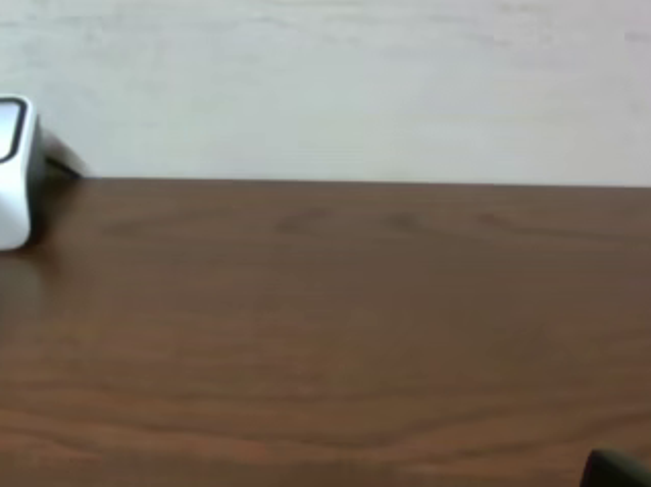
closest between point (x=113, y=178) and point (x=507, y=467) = point (x=507, y=467)
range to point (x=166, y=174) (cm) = 60
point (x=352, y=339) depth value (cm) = 40
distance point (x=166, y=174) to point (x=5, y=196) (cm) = 18
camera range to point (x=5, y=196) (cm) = 44
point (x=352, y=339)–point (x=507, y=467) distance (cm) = 12
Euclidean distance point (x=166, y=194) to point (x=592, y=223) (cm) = 35
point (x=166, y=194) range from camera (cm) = 58
